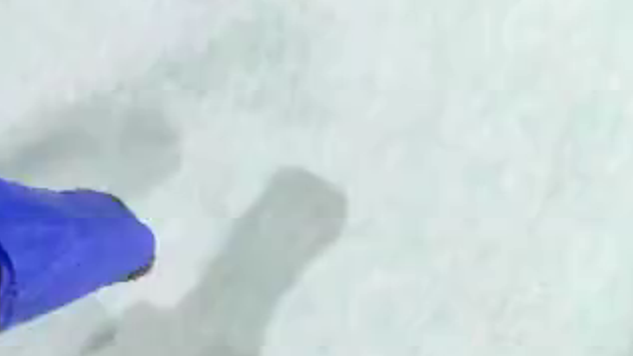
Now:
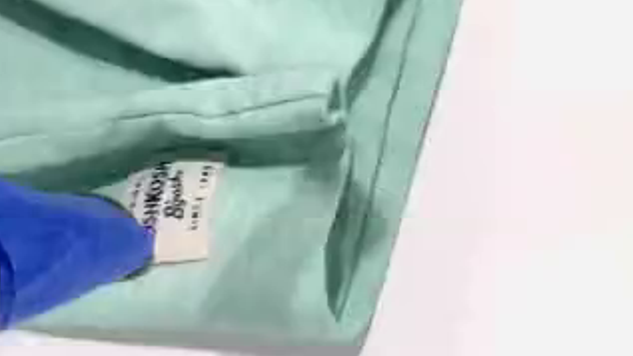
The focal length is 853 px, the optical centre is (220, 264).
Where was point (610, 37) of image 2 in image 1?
out of view
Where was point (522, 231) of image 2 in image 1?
out of view
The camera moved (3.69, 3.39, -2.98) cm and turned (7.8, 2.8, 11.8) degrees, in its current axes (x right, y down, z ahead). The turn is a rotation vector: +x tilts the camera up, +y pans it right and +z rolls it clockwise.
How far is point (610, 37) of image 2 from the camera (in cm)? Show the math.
Match in image 1: out of view, so can't triangulate
Depth ≈ 13.3 cm
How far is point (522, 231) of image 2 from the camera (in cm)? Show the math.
Match in image 1: out of view, so can't triangulate
Depth ≈ 13.4 cm
